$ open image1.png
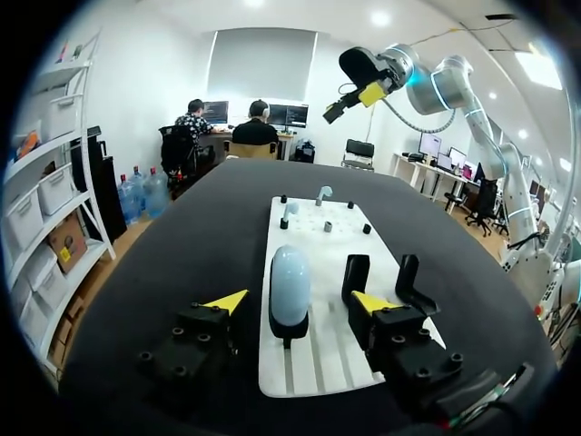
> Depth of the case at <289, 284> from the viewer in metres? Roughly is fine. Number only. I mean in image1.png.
0.11
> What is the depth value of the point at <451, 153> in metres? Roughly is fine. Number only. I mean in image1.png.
2.54
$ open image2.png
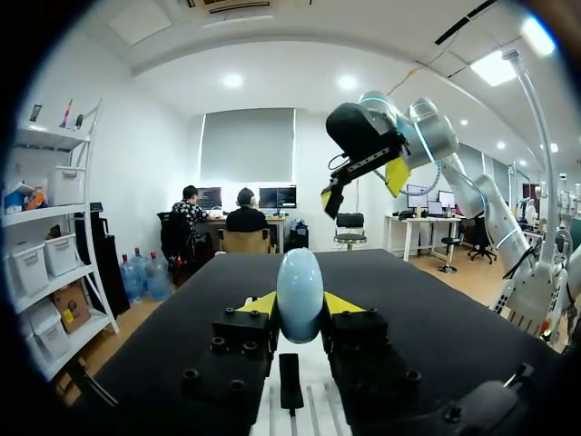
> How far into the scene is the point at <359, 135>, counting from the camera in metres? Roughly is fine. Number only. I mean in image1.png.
2.62
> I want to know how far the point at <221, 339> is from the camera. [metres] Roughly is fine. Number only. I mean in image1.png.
0.07
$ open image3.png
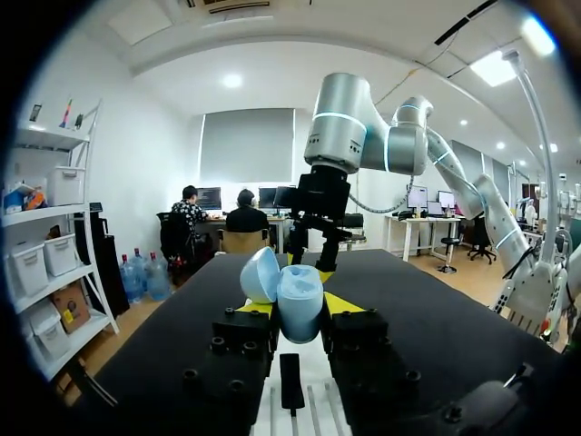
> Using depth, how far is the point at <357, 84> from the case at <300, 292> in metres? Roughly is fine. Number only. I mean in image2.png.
2.76
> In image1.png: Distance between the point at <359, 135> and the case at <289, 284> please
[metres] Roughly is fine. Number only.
3.00
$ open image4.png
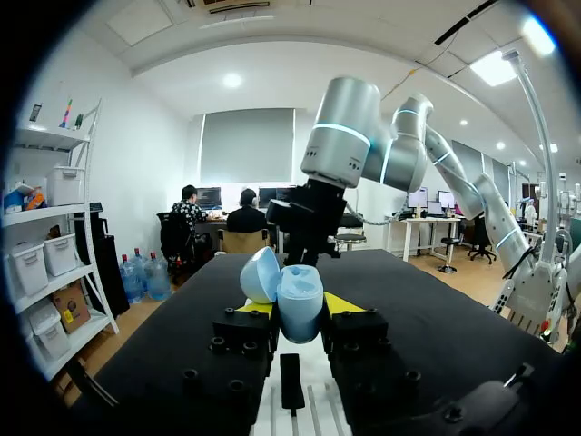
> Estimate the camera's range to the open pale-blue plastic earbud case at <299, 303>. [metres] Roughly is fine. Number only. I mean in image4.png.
0.09
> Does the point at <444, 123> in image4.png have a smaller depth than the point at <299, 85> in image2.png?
No
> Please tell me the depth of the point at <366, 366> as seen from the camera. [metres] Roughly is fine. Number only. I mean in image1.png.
0.10
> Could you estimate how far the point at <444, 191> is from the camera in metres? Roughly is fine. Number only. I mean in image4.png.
2.98
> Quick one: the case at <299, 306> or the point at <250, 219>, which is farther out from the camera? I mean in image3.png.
point at <250, 219>
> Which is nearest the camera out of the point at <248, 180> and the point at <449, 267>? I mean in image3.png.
point at <449, 267>
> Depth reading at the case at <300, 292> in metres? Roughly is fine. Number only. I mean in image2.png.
0.09
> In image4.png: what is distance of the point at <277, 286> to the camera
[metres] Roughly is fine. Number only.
0.10
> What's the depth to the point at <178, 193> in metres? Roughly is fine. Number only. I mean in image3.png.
2.56
